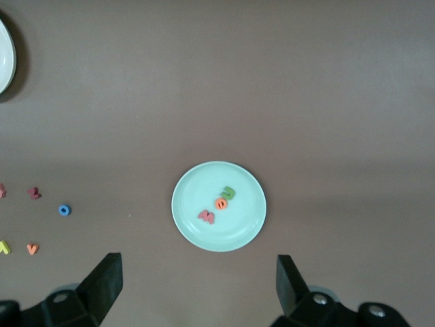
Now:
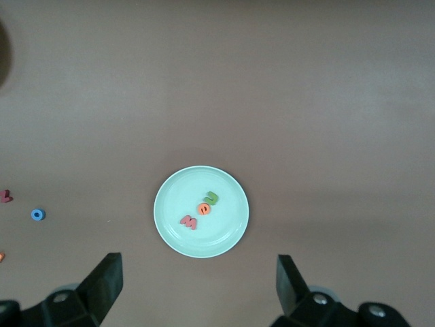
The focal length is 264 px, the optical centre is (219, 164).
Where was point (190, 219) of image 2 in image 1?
[208, 213]
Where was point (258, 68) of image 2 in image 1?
[274, 57]
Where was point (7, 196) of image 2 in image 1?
[36, 193]
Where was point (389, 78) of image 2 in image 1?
[421, 59]
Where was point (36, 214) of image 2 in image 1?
[63, 210]
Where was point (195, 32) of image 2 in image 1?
[206, 22]
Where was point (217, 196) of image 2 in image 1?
[234, 191]
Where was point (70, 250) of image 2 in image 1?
[95, 243]
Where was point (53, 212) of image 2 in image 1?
[78, 208]
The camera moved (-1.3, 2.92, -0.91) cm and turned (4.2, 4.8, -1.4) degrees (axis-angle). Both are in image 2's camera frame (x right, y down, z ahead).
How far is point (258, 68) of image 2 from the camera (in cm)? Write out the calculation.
Same point in image 1: (274, 57)
Lens distortion: small
With the camera's turn undone = (274, 57) rotated by (-4.2, -4.8, 1.4) degrees = (252, 81)
Disparity in y = 81 - 68 = 13 px
Pixels from centre = 81 - 164 = -83 px
Depth = (focal length * move down - pixels from centre * move ahead) / disparity = (264 * 2.92 - (-83) * (-0.91)) / 13 = (770.88 - 75.53) / 13 = 695.35 / 13 = 53.5 cm
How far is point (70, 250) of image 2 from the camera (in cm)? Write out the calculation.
Same point in image 1: (95, 243)
Lens distortion: small
With the camera's turn undone = (95, 243) rotated by (-4.2, -4.8, 1.4) degrees = (61, 265)
Disparity in y = 265 - 250 = 15 px
Pixels from centre = 265 - 164 = 101 px
Depth = (focal length * move down - pixels from centre * move ahead) / disparity = (264 * 2.92 - 101 * (-0.91)) / 15 = (770.88 - (-91.91)) / 15 = 862.79 / 15 = 57.5 cm
